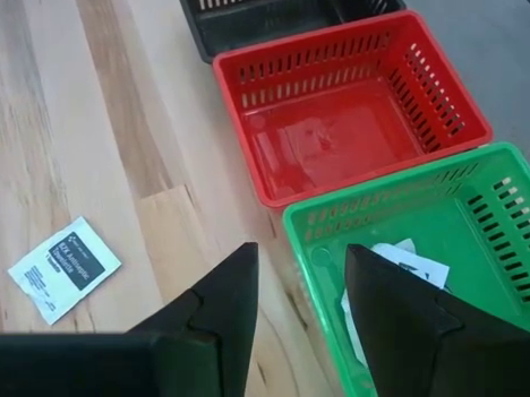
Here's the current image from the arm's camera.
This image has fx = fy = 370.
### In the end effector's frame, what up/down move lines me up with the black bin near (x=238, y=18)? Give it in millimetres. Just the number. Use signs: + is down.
-88

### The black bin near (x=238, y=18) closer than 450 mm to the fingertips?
yes

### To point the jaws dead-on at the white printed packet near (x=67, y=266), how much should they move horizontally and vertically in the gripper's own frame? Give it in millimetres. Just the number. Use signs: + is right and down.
[-145, 75]

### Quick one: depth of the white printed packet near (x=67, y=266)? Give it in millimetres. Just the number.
244

